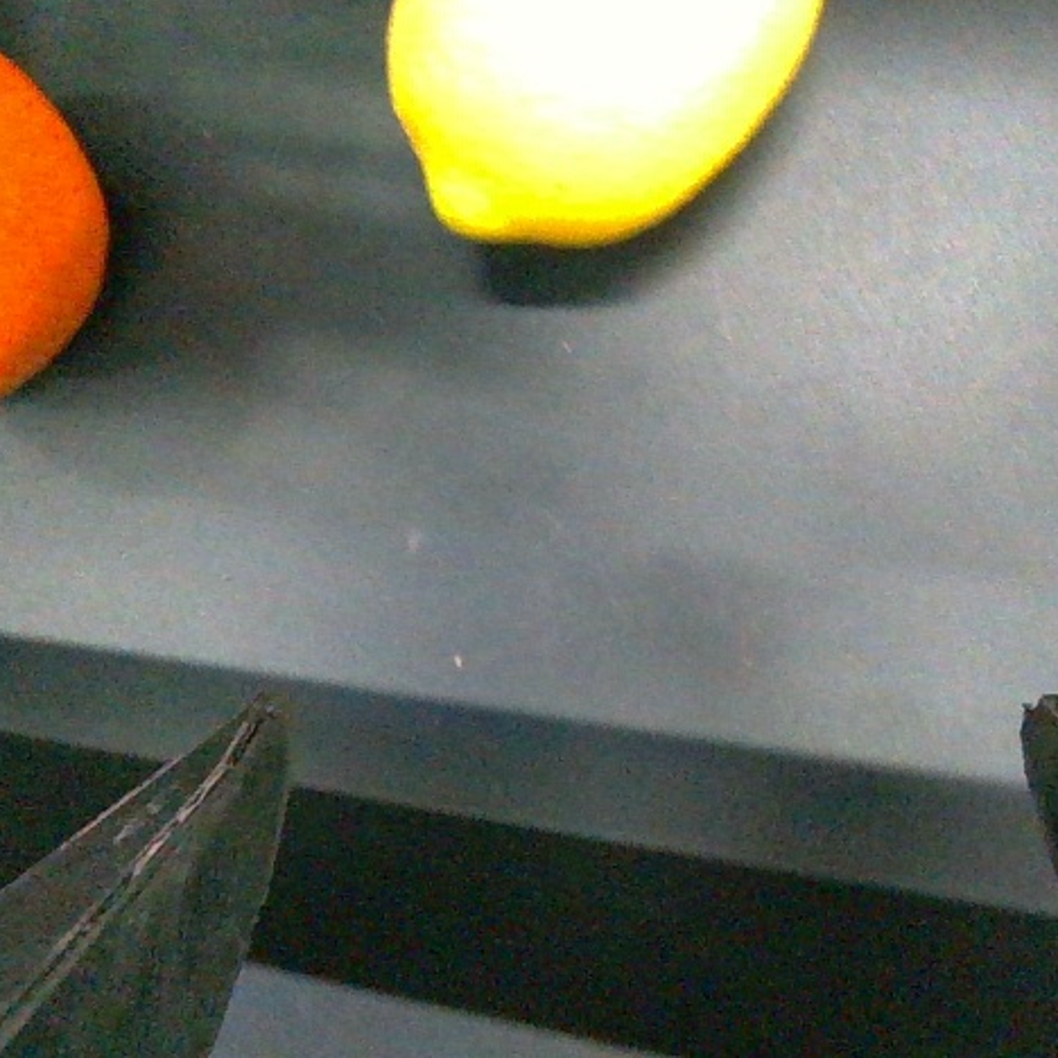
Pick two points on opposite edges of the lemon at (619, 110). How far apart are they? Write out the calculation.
True span: about 6.6 cm
Edge pixels: (394, 110), (772, 110)
Apparent span = 772 - 394 = 378 px
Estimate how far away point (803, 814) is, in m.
0.201
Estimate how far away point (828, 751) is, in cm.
19.9
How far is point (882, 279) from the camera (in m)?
0.190
